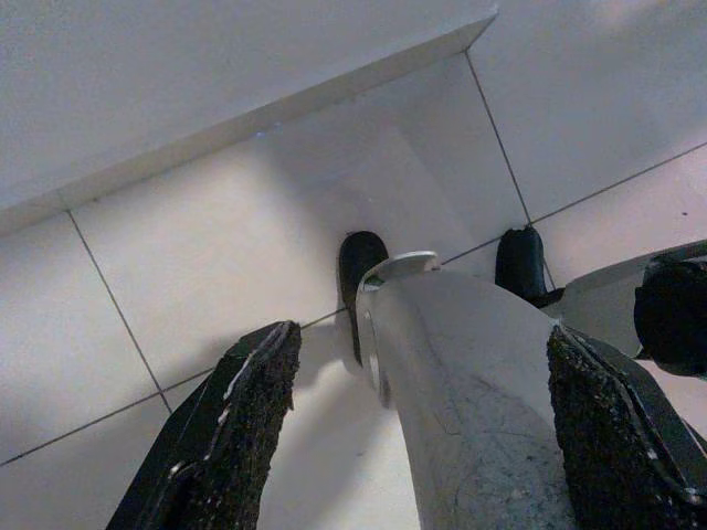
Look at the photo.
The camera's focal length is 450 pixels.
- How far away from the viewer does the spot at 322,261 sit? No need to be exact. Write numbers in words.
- five hundred ninety-eight millimetres
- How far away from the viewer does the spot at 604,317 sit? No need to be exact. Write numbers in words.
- four hundred four millimetres
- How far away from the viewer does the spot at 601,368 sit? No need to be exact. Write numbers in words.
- eighty-seven millimetres
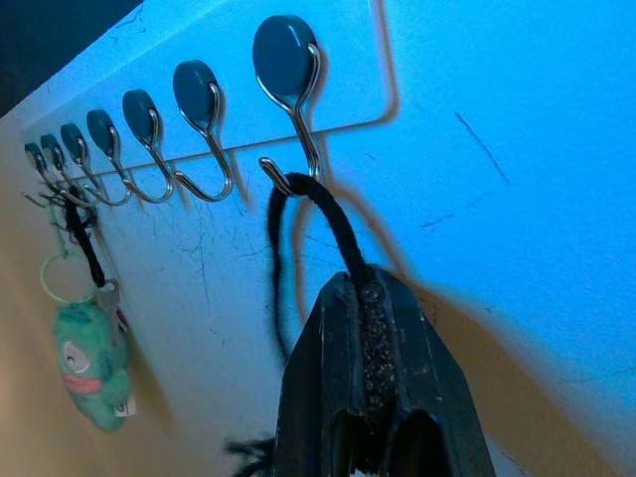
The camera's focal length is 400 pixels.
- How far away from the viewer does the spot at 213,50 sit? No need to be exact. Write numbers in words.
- one hundred fifteen millimetres
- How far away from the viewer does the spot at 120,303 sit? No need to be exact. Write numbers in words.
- two hundred seventy-one millimetres
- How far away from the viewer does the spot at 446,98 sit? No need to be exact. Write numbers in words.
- eighty-two millimetres
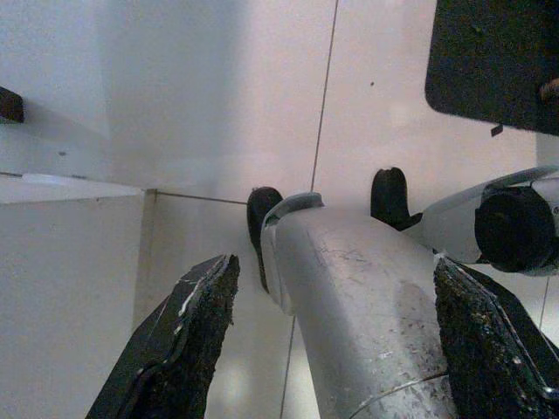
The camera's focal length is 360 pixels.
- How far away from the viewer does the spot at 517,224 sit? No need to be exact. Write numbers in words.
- three hundred fourteen millimetres
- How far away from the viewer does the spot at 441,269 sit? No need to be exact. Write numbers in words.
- one hundred three millimetres
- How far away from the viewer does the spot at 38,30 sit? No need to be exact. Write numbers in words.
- five hundred sixty-one millimetres
